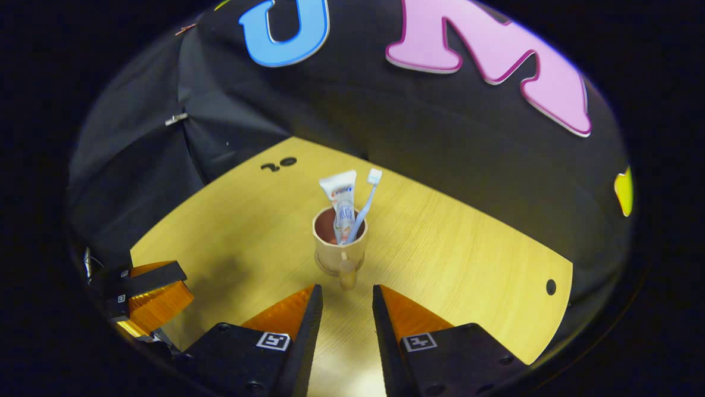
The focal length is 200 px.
1. Depth reading at the spot at (x=415, y=251)? [centimetres] Digits only.
33.5
2. Compute the depth of the wooden table located at (x=454, y=248) in camera coordinates. [centimetres] Digits only.
33.4
3. How far would I have to move to get from the wooden table located at (x=454, y=248) to the toothpaste located at (x=342, y=200) in a straight line? [centimetres] Digits only.
25.8
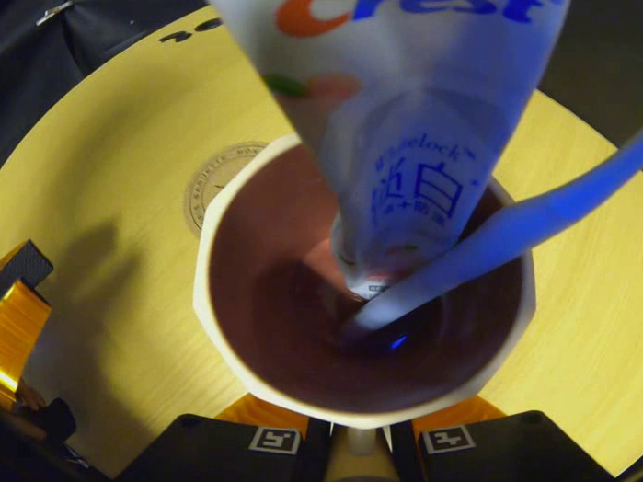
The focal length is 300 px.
4. Depth reading at the round cork coaster located at (x=214, y=176)? [centimetres] Digits only.
20.8
5. Compute the depth of the spot at (x=607, y=212) in camera coordinates. [centimetres] Digits only.
15.6
6. How far would I have to move to get from the round cork coaster located at (x=214, y=176) to the spot at (x=214, y=44) in a straight line? [centimetres] Digits only.
24.9
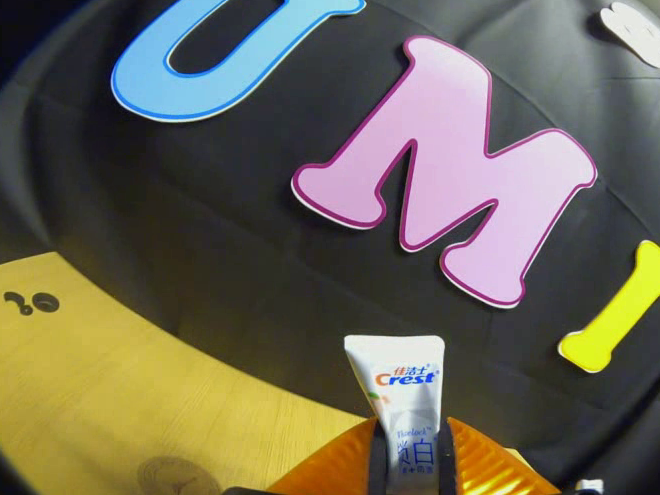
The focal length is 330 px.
7. Depth reading at the spot at (x=631, y=251)? [centimetres] Digits only.
37.1
8. Compute the depth of the spot at (x=284, y=235) in camera coordinates. [centimetres] Digits only.
39.9
9. How far would I have to move to get from the toothpaste tube located at (x=401, y=412) to the spot at (x=631, y=251) in a straight line? [centimetres] Digits only.
55.8
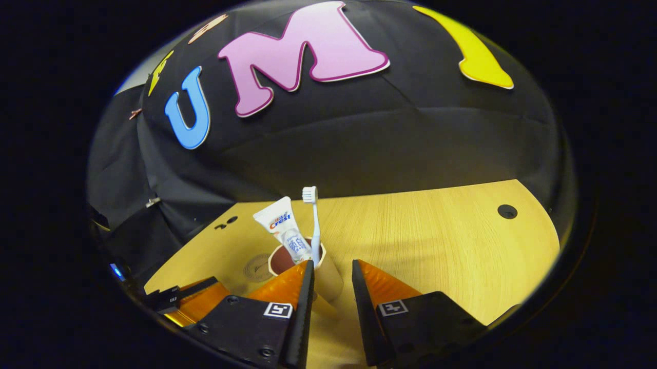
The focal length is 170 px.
10. Depth reading at the cup located at (x=328, y=285)? [centimetres] Digits only.
16.4
11. Compute the depth of the toothpaste tube located at (x=285, y=228) in camera coordinates. [centimetres] Digits only.
16.3
12. How far would I have to move to get from the coaster located at (x=256, y=267) to the toothpaste tube located at (x=285, y=228) in a straight line? [centimetres] Digits only.
20.9
